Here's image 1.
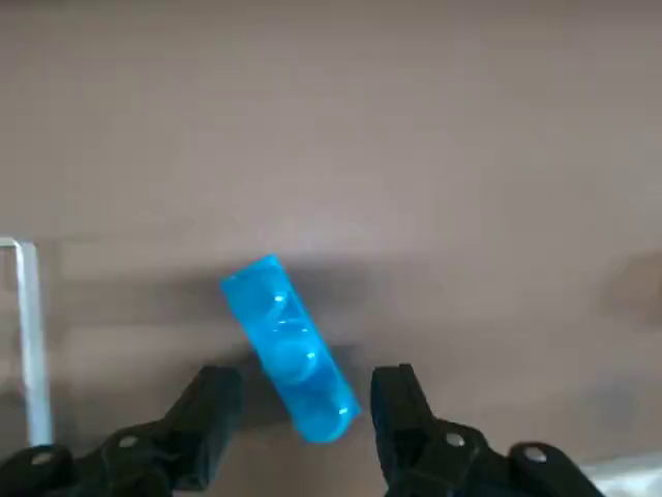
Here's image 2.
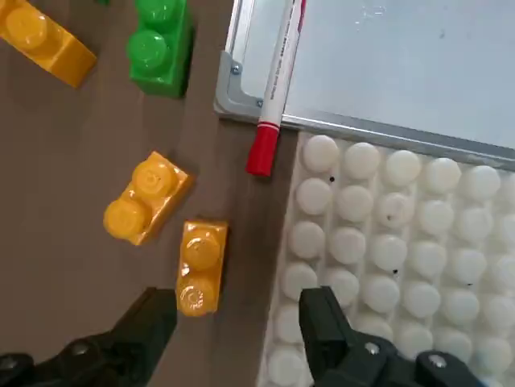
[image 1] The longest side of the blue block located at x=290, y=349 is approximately 9.3 centimetres.
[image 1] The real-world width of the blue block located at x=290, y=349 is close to 3.2 centimetres.
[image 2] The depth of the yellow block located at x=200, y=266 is 20.6 centimetres.
